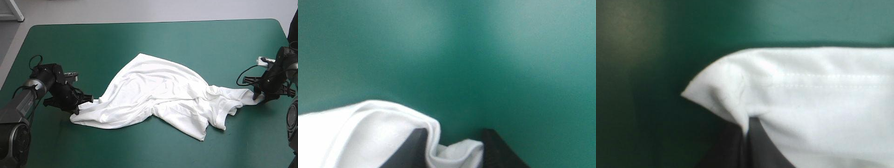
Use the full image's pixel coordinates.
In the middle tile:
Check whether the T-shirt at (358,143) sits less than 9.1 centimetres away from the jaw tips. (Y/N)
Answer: Y
